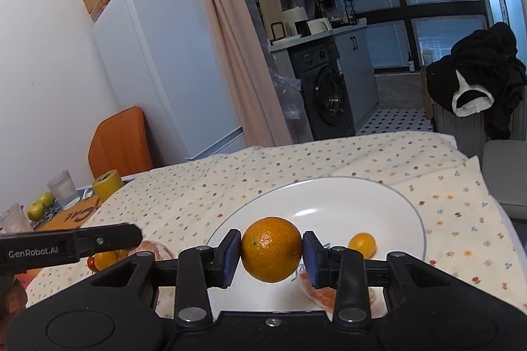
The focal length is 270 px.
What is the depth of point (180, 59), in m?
1.029
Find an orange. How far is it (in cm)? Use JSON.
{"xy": [272, 254], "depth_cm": 12.6}
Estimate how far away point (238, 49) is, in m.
1.194
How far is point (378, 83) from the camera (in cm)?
250.4
